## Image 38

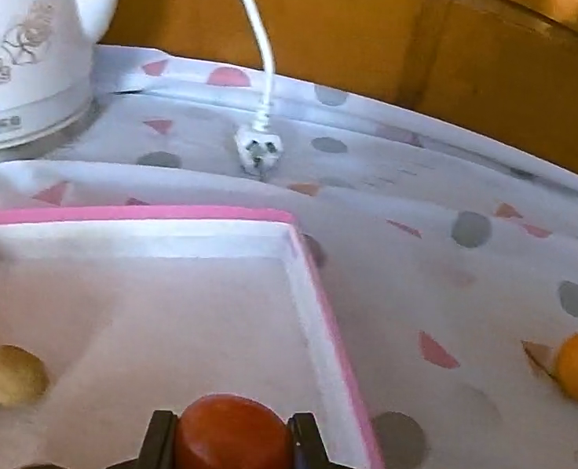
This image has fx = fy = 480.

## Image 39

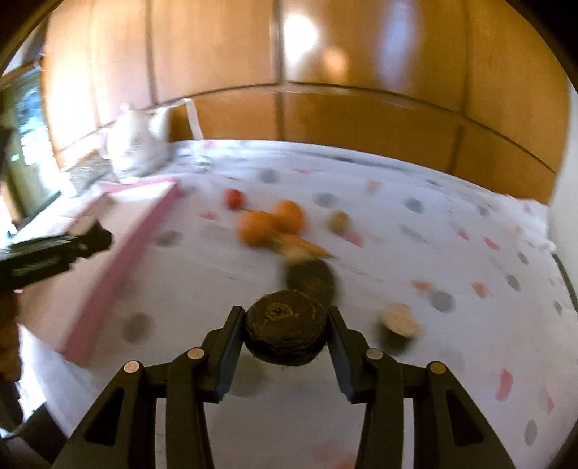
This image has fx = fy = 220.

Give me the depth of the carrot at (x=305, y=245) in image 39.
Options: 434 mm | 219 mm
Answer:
219 mm
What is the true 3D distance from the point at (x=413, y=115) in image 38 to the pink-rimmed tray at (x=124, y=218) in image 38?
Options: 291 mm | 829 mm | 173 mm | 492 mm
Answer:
291 mm
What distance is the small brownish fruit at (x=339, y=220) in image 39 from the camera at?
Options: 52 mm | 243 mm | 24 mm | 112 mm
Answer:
243 mm
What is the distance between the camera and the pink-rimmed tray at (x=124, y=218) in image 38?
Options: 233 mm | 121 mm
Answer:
233 mm
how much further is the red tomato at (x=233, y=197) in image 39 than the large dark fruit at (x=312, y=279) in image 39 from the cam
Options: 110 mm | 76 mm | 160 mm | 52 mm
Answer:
110 mm
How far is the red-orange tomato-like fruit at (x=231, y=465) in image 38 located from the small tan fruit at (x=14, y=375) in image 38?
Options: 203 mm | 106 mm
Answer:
106 mm
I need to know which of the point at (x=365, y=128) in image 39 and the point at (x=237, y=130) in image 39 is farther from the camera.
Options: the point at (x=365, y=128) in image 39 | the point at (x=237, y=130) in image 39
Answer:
the point at (x=237, y=130) in image 39
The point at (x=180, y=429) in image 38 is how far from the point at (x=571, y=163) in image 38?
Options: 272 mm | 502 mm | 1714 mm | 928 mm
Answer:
502 mm
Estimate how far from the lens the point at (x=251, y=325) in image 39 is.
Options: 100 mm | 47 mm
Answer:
100 mm
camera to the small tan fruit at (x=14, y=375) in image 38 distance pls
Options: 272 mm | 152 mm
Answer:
152 mm
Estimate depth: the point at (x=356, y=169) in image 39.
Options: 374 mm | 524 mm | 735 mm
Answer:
374 mm
